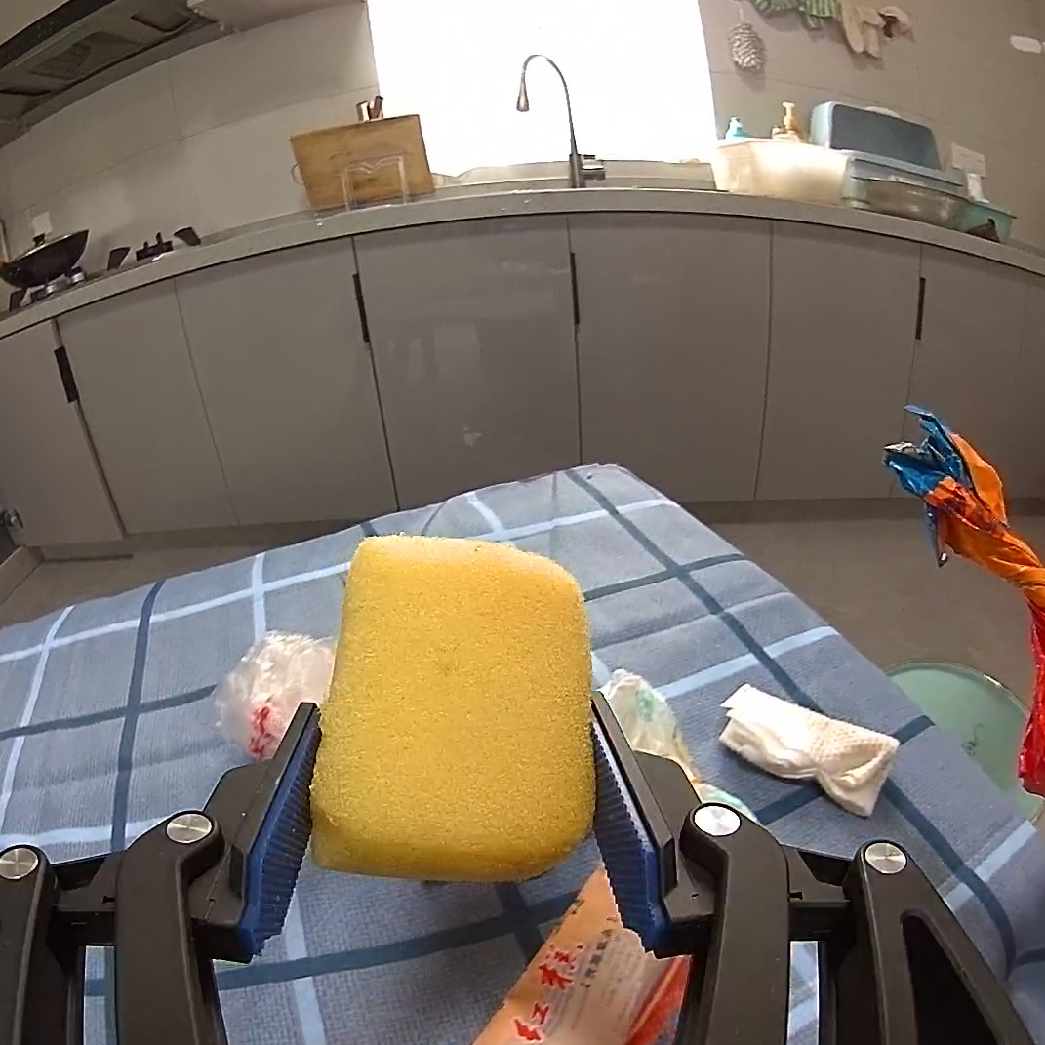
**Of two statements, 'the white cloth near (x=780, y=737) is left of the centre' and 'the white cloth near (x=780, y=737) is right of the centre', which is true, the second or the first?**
the second

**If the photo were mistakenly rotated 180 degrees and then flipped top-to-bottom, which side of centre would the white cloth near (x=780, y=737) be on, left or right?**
left

